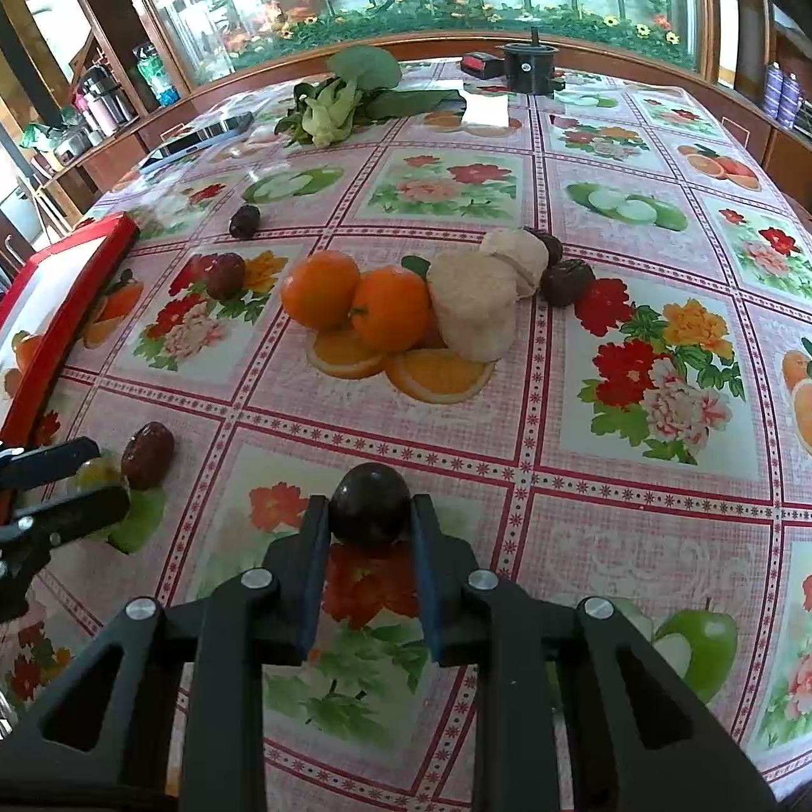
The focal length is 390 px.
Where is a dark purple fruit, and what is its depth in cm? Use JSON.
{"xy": [369, 506], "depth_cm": 11.1}
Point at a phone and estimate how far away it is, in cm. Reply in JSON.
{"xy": [171, 150], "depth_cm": 38.9}
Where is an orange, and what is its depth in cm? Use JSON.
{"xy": [316, 292], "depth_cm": 15.2}
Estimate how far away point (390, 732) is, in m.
0.09
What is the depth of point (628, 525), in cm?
10.6
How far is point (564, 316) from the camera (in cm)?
15.0
